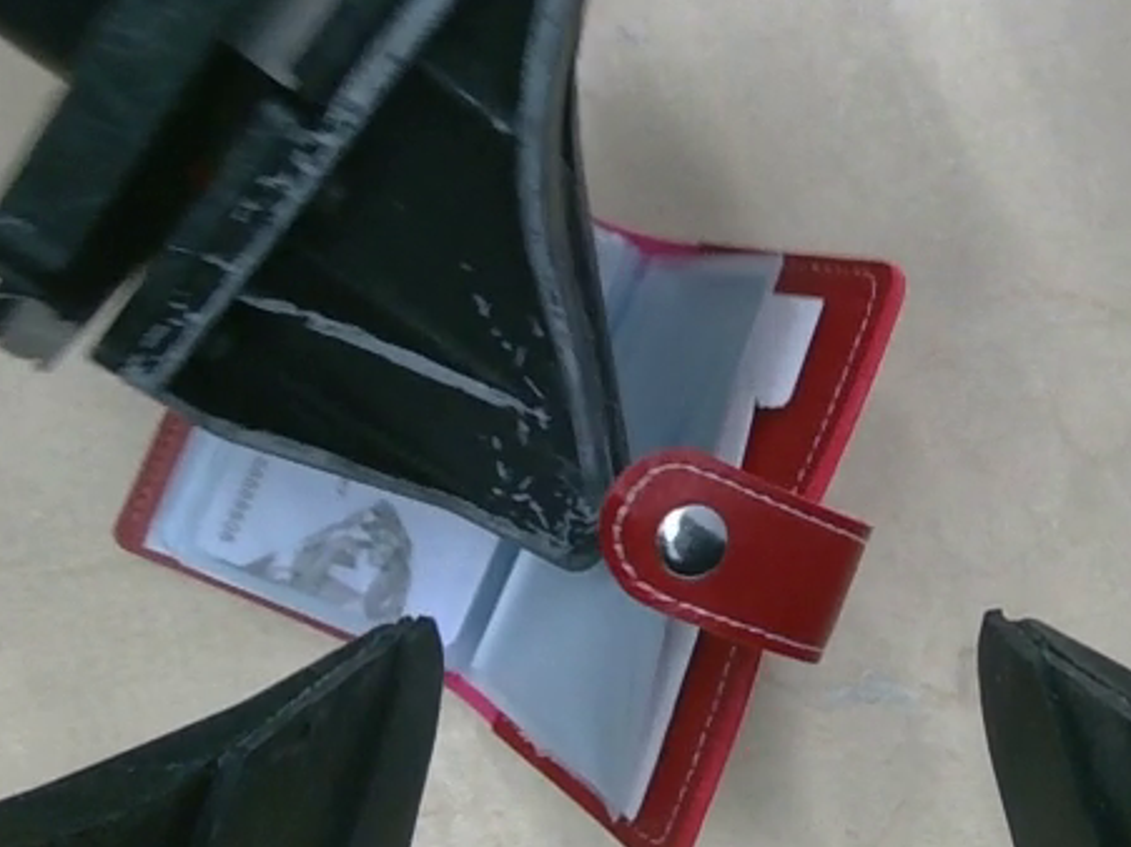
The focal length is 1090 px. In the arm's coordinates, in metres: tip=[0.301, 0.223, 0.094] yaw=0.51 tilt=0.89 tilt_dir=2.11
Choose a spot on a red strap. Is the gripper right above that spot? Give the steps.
Red strap: at (761, 600)
Where the gripper would land: (711, 653)
Gap right in the picture ≈ 0.007 m
Gap up in the picture ≈ 0.009 m
Picture right, in the arm's axes = (cos(yaw), sin(yaw)) = (cos(0.51), sin(0.51)) = (0.873, 0.488)
Picture up, in the arm's axes = (-sin(yaw), cos(yaw)) = (-0.488, 0.873)
Move = gap right × picture right + gap up × picture up = 0.007 × (0.873, 0.488) + 0.009 × (-0.488, 0.873) = (0.002, 0.011) m
New position = tip + move = (0.301, 0.223) + (0.002, 0.011) = (0.303, 0.234) m
Length of the move = √(0.002² + 0.011²) = 0.011 m
Lined up (within 0.02 m)? 0.011 < 0.02, so yes
